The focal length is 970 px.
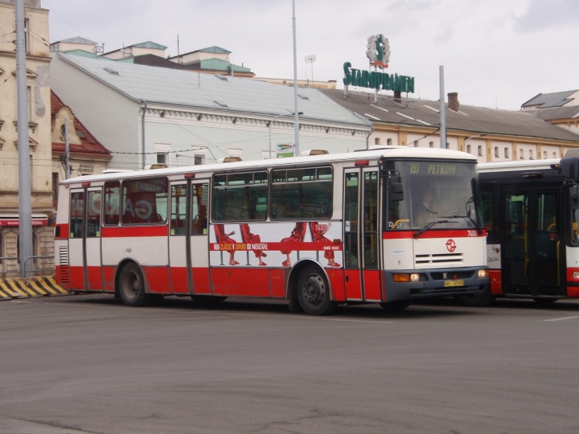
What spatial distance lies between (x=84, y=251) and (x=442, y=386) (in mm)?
15199

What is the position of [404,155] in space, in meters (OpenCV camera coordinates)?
(1.98, -1.06, 16.69)

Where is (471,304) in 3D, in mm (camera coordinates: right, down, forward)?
(3758, 1800, 20062)

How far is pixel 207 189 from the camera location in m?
19.9

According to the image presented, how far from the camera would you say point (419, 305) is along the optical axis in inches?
822

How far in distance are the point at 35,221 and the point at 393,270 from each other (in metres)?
34.5

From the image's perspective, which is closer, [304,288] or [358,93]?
[304,288]

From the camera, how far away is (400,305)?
18.8m

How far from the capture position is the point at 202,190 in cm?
2003

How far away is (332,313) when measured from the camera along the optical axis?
58.4 ft

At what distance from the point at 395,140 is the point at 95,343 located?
56811mm

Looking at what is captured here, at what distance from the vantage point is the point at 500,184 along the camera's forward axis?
1958cm

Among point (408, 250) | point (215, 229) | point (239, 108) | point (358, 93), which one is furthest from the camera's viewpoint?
point (358, 93)

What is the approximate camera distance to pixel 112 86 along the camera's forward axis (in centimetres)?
5275

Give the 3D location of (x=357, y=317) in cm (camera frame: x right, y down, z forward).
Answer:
(122, 180, 1747)

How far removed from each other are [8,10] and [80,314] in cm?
3137

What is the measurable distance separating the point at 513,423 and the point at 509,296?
39.9 ft

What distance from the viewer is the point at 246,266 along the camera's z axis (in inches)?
749

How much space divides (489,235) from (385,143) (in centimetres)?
4960

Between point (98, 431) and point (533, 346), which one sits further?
point (533, 346)

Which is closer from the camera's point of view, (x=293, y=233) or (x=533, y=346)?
(x=533, y=346)

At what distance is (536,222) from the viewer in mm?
18906

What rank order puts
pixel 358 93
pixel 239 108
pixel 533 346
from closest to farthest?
1. pixel 533 346
2. pixel 239 108
3. pixel 358 93
